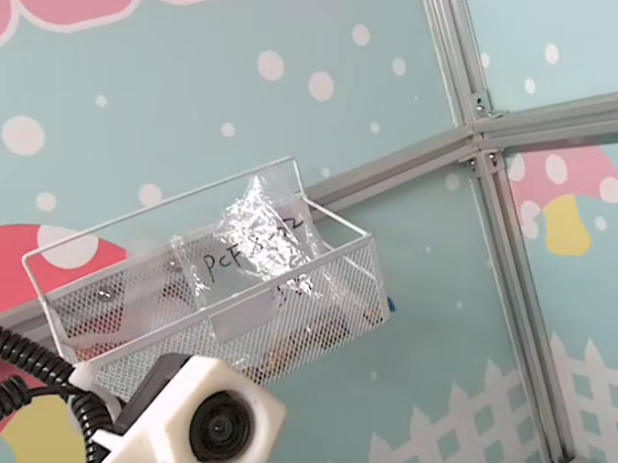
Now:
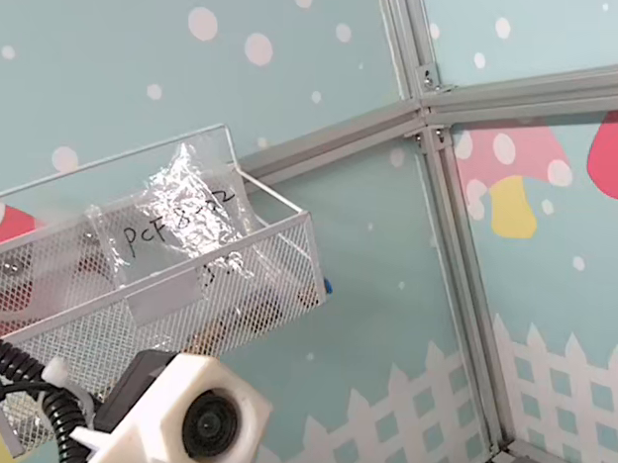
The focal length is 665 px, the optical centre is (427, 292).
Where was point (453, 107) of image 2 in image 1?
[505, 131]
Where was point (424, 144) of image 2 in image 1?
[478, 169]
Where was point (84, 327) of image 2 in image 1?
[173, 346]
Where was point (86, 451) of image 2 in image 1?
moved
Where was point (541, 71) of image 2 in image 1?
[590, 93]
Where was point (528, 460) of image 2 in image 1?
out of view
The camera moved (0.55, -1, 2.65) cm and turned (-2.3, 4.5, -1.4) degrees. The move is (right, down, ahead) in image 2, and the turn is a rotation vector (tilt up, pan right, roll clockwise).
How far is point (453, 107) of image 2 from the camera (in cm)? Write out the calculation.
In image 1: (505, 131)
Lens distortion: small, but non-square pixels can throw off triangulation
Depth by eye ≈ 73.7 cm
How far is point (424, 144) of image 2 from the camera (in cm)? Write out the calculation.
In image 1: (478, 169)
Lens distortion: small, but non-square pixels can throw off triangulation
Depth by eye ≈ 79.6 cm
